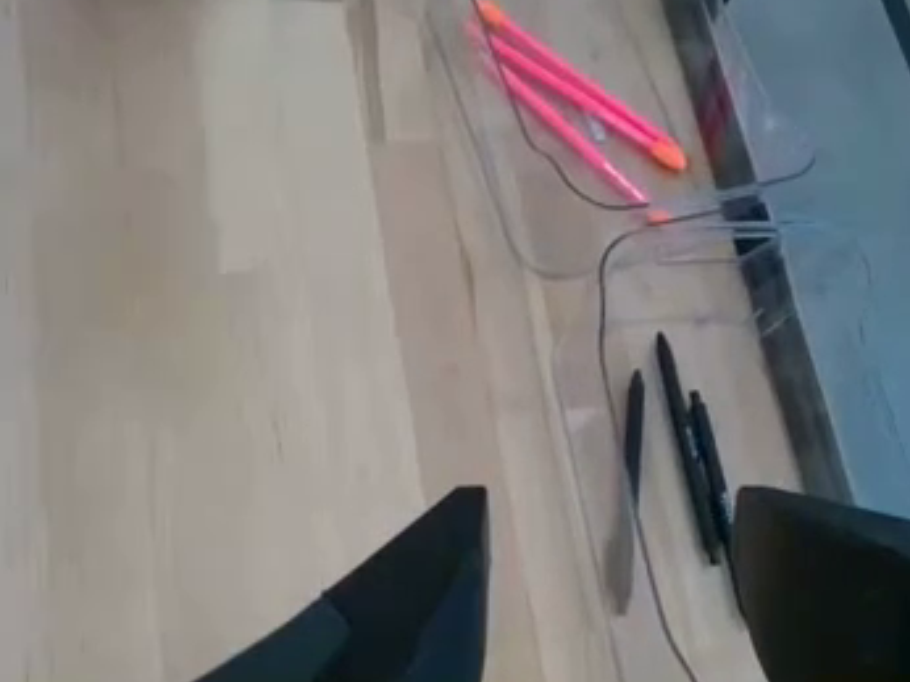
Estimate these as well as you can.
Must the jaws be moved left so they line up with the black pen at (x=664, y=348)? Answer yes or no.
No.
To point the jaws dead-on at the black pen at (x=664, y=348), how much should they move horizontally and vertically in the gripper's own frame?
77 millimeters to the right / 113 millimeters down.
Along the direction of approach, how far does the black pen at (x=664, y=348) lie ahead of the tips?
~424 millimeters.
